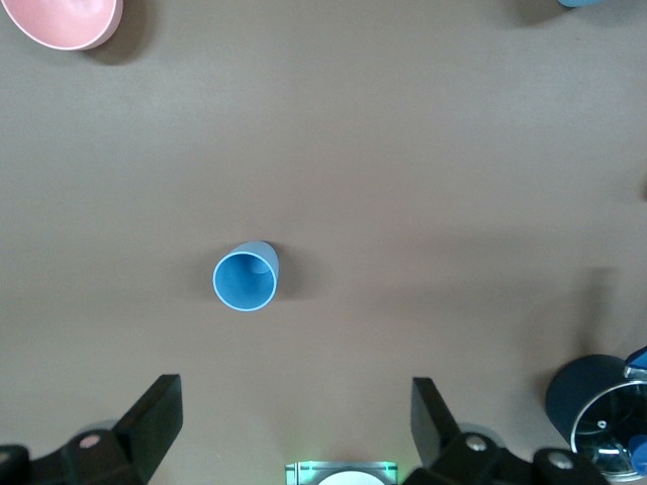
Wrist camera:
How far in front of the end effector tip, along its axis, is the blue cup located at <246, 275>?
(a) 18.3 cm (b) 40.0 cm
b
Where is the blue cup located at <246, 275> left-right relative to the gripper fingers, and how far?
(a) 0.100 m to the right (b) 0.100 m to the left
b
